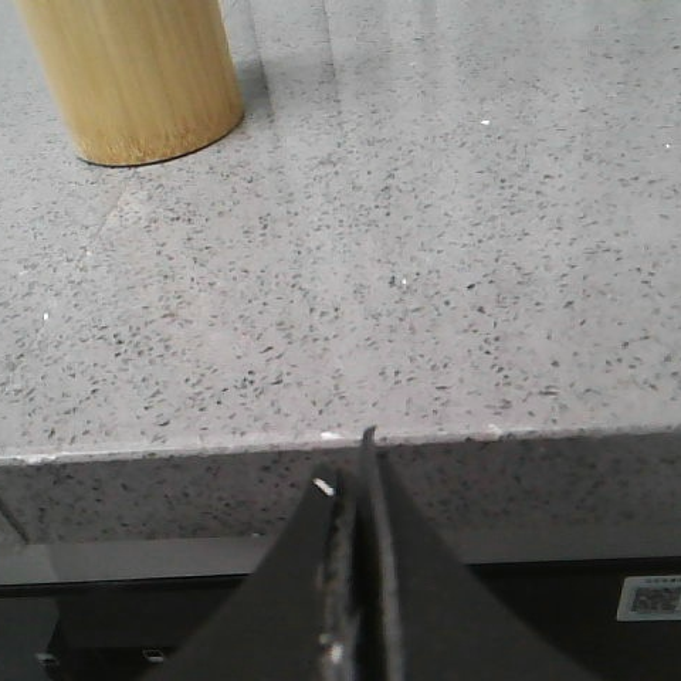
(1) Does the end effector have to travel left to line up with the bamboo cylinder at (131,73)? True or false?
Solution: True.
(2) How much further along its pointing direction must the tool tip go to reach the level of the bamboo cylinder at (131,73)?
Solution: 19.7 cm.
